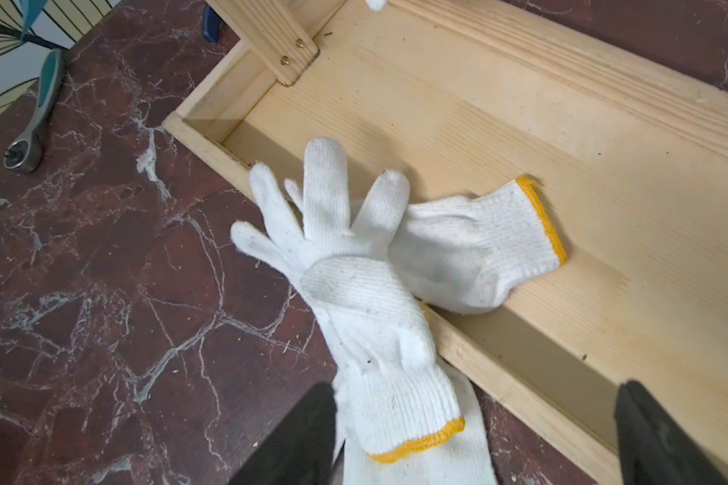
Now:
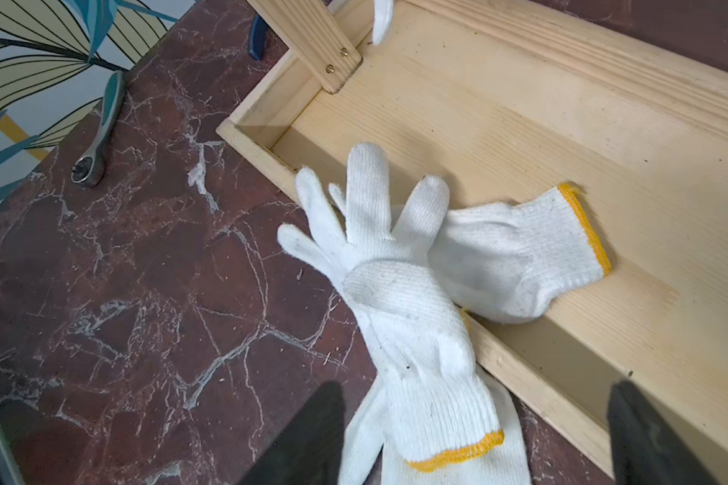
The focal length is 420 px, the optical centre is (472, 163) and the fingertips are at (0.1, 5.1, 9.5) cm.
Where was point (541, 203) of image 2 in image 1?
[500, 196]
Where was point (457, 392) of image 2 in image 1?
[418, 384]
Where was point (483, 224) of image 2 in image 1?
[443, 217]
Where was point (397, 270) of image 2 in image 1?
[356, 265]
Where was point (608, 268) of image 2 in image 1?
[564, 258]
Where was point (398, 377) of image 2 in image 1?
[359, 372]
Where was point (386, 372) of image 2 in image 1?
[346, 368]
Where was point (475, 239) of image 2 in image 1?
[435, 232]
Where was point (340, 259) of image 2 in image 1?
[297, 257]
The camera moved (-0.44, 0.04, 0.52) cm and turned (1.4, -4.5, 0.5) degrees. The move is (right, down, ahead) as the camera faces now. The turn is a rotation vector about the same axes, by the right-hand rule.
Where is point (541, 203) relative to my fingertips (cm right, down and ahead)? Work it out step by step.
Match in image 1: (500, 196)
Lens distortion: small
With the camera's turn undone = (500, 196) rotated by (-1.4, 4.5, -0.5) degrees = (534, 206)
Disparity in x = 534 - 541 = -7 px, too small to triangulate
Depth ~ 32.0 cm
Right of the camera ~ 5.2 cm
Down from the camera ~ 2.8 cm
From the fingertips = (right, down, depth) - fingertips = (5.2, 2.8, 32.0) - (0.1, 5.1, 9.5) = (5.1, -2.3, 22.5) cm
Is that point where the fingertips would close? no
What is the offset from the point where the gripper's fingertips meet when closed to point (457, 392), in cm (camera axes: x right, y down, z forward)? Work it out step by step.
Match in image 1: (418, 384)
Lens distortion: small
With the camera's turn undone = (418, 384) rotated by (-1.4, 4.5, -0.5) degrees = (453, 396)
Disparity in x = 453 - 457 = -4 px, too small to triangulate
Depth ~ 25.9 cm
Right of the camera ~ -0.9 cm
Down from the camera ~ 13.2 cm
From the fingertips = (right, down, depth) - fingertips = (-0.9, 13.2, 25.9) - (0.1, 5.1, 9.5) = (-1.0, 8.1, 16.4) cm
Is that point where the fingertips would close? no
